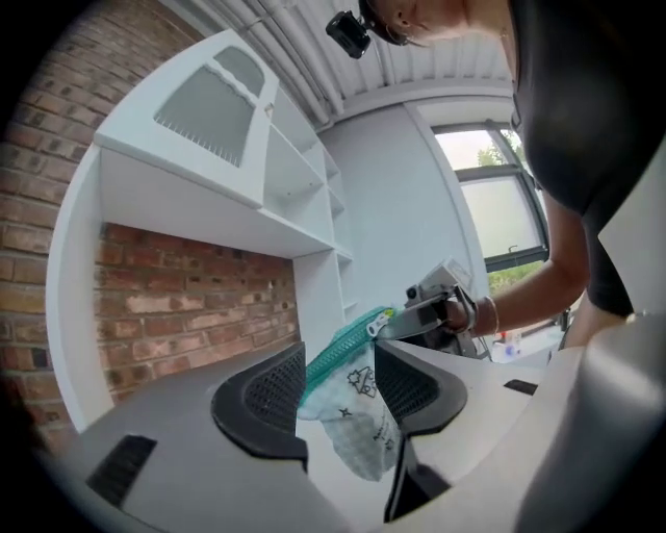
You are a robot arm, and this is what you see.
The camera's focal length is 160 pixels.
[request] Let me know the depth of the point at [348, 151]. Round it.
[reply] 1.19 metres
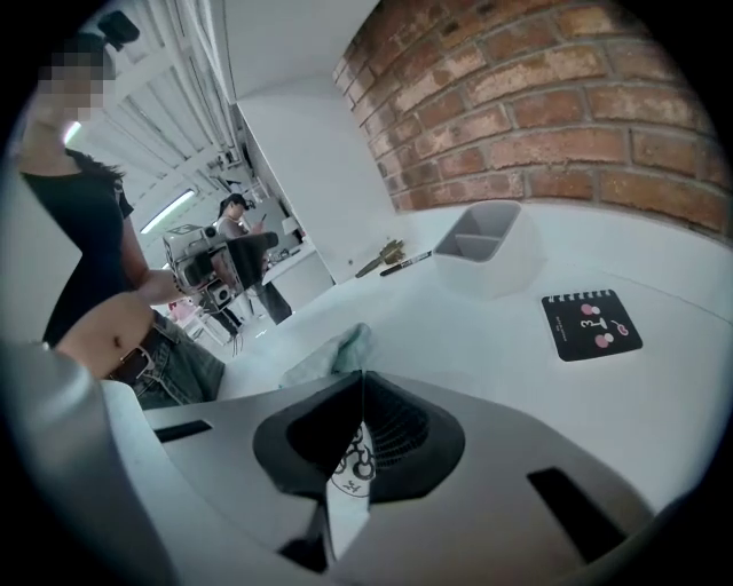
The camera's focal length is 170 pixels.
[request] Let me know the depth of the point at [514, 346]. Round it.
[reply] 0.13 metres
